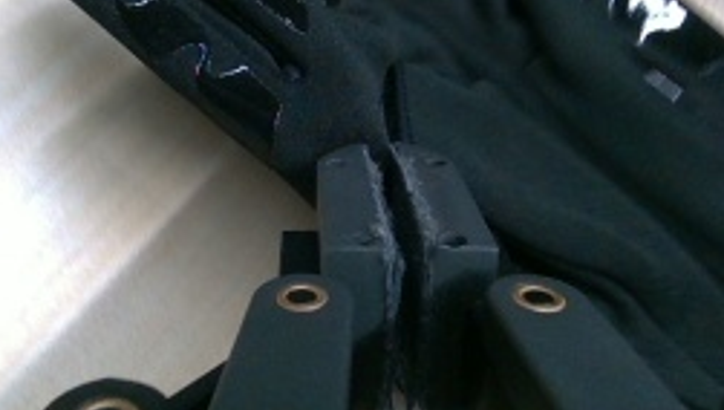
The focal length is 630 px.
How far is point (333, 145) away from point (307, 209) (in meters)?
0.034

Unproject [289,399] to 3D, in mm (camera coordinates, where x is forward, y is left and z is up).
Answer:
(57, 7, -17)

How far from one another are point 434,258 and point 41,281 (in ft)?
0.279

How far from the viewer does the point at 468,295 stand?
0.081 m

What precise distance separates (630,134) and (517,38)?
45mm

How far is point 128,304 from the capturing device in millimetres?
127

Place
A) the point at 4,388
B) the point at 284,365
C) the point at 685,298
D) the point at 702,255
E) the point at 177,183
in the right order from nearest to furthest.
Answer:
the point at 284,365
the point at 4,388
the point at 177,183
the point at 685,298
the point at 702,255

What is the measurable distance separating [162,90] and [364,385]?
0.321ft

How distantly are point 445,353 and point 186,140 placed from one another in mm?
89

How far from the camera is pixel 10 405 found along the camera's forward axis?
0.113 metres

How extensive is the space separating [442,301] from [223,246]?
0.072m

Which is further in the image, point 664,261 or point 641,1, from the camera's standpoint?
point 641,1

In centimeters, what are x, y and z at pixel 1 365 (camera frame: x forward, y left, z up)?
(11.5, 6.7, -3.0)

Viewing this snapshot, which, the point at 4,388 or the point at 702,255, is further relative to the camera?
the point at 702,255

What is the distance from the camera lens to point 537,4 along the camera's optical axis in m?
0.198

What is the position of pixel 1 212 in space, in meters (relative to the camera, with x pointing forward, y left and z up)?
(0.125, 0.075, -0.002)

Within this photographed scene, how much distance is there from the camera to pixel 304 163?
4.67 inches

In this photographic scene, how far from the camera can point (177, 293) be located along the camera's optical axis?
13.2 centimetres

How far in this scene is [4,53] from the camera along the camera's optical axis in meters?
0.137

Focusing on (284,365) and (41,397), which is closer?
(284,365)

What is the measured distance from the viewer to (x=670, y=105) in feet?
0.645

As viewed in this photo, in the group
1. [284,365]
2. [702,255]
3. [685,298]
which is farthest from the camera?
[702,255]

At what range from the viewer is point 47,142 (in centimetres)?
13.3
